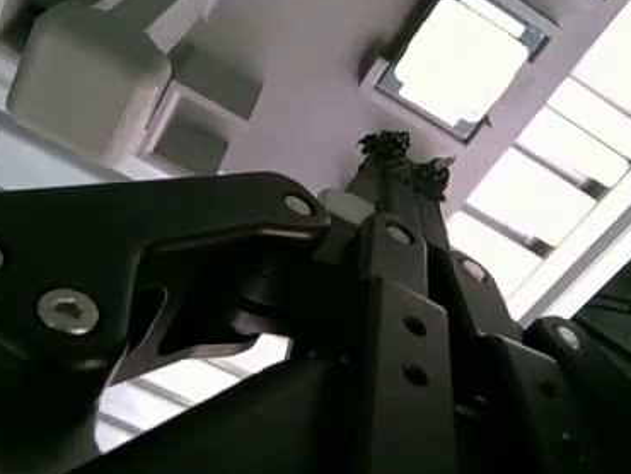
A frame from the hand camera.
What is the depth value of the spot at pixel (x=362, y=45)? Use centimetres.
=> 28.2 centimetres
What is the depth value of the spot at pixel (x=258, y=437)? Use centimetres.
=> 7.4 centimetres
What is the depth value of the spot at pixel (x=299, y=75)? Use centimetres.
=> 29.1 centimetres
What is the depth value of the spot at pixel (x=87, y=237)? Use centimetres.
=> 8.7 centimetres
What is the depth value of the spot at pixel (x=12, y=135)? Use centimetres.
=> 32.4 centimetres
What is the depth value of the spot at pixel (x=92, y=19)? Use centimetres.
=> 15.3 centimetres
